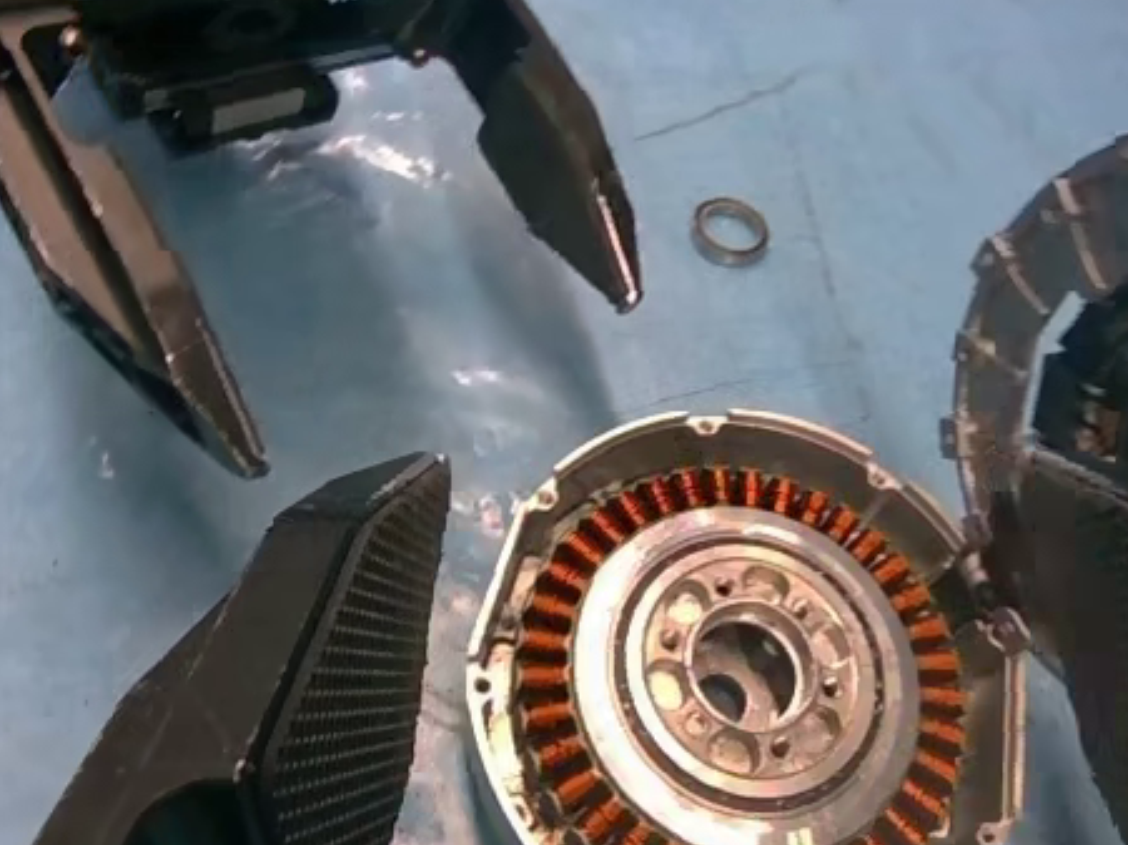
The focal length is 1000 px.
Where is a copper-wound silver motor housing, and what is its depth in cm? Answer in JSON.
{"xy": [748, 708], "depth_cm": 16.8}
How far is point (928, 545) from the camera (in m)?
0.187
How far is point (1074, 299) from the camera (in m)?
0.157
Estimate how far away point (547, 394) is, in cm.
22.1
